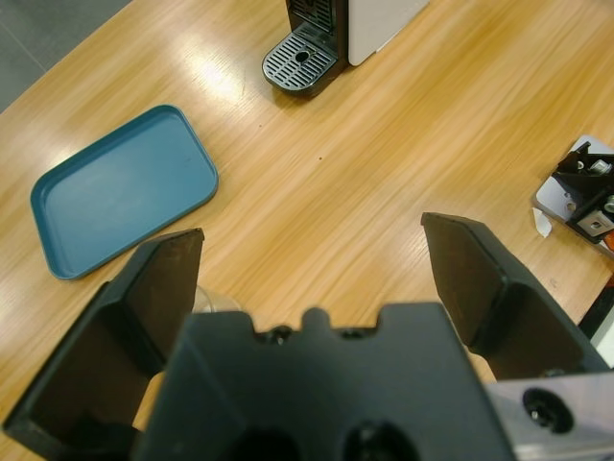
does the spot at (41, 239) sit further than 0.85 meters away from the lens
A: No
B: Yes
A
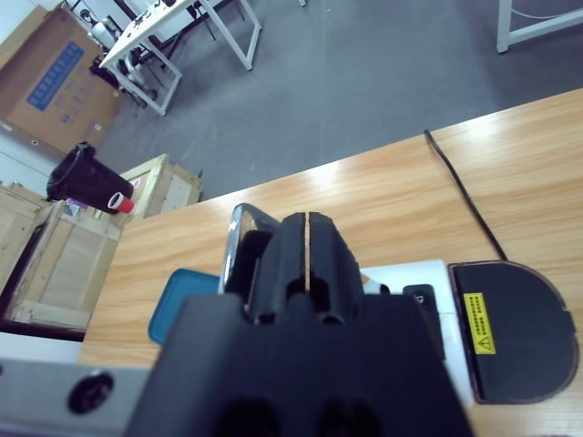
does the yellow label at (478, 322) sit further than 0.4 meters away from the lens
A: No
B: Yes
A
